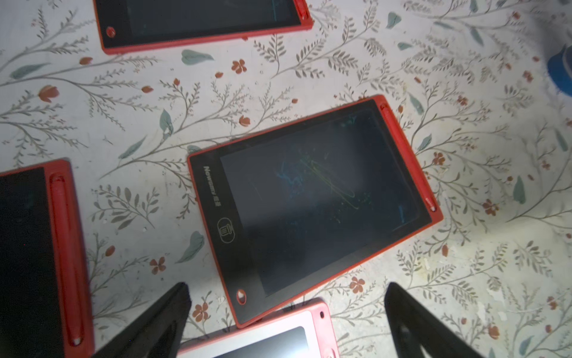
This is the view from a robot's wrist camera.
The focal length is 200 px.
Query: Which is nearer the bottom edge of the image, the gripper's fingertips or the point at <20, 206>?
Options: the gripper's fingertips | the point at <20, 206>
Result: the gripper's fingertips
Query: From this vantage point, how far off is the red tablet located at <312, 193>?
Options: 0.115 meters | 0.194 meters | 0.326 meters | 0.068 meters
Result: 0.194 meters
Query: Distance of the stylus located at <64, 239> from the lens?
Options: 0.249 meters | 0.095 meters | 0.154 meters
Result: 0.154 meters
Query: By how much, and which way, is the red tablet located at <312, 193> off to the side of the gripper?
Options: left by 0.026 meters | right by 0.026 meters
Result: right by 0.026 meters
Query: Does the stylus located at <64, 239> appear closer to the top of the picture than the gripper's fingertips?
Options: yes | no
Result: yes
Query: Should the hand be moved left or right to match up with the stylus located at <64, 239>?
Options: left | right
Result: left
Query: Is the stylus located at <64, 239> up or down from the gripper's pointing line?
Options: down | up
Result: down
